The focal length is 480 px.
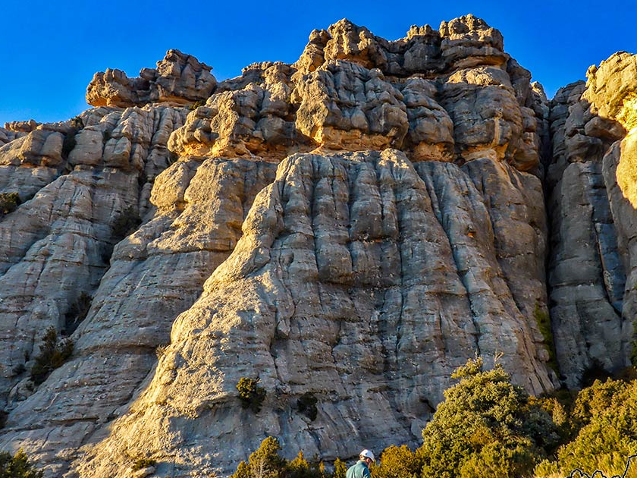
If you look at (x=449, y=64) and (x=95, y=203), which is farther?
(x=449, y=64)

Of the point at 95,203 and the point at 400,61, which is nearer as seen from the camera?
the point at 95,203

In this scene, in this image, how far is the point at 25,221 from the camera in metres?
43.5

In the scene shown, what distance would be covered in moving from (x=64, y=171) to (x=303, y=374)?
117 feet

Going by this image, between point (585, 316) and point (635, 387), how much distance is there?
1611 cm

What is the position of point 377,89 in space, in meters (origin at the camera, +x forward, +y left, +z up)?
(47.28, -5.84, 14.78)

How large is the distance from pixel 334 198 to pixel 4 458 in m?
26.2

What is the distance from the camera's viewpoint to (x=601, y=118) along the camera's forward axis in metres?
43.2

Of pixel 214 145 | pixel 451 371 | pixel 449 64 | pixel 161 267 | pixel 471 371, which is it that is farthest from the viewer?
pixel 449 64

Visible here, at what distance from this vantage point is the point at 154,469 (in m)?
24.4

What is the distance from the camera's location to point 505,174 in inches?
1757

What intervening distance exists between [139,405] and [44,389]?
26.5ft

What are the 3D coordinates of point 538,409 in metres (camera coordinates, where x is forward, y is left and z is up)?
(22.65, -10.35, -8.01)

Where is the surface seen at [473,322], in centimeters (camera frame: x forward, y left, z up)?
(3312, -1070, -576)

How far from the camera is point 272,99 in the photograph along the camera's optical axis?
47.6 m

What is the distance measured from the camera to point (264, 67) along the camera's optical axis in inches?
2886

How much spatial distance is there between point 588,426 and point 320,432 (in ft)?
45.0

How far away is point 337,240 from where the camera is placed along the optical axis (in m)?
36.3

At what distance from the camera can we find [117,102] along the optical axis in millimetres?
69393

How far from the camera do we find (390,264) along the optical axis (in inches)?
1417

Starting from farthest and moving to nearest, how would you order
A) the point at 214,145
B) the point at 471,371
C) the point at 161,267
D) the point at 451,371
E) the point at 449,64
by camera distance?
the point at 449,64, the point at 214,145, the point at 161,267, the point at 451,371, the point at 471,371

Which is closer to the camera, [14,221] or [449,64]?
[14,221]

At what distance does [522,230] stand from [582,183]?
811 centimetres
